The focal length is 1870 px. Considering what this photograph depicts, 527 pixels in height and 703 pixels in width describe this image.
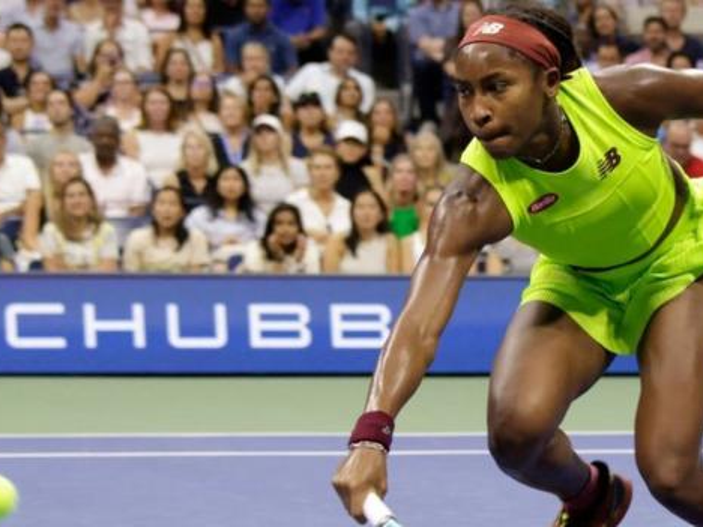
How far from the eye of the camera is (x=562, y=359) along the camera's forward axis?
582 cm

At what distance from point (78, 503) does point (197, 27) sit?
723 cm

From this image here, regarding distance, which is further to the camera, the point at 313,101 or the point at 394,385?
the point at 313,101

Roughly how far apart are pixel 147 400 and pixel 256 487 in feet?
9.53

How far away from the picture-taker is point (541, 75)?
5.12m

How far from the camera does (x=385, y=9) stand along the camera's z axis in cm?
1562

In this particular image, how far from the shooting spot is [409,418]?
10.0 m

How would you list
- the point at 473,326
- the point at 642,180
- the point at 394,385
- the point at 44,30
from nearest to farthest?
the point at 394,385 < the point at 642,180 < the point at 473,326 < the point at 44,30

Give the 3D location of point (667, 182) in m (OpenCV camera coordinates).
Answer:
(1.00, -0.26, 5.87)

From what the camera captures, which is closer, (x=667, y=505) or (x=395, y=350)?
(x=395, y=350)

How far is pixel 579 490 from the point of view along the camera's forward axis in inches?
247

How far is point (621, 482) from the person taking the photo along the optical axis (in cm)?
654

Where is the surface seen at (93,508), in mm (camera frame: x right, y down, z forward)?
(-1005, 955, 7324)

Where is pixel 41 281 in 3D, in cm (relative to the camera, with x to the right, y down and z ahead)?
(-187, 11, 1134)

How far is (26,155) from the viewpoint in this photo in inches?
500

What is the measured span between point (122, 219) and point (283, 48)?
2681 mm

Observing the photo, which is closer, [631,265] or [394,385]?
[394,385]

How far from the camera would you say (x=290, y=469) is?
835 cm

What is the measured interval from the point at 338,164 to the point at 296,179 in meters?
0.38

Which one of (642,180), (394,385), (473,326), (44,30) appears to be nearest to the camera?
(394,385)

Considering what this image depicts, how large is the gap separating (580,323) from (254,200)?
6.66m

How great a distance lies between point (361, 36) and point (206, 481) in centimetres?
783

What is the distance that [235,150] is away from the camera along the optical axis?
13.0 meters
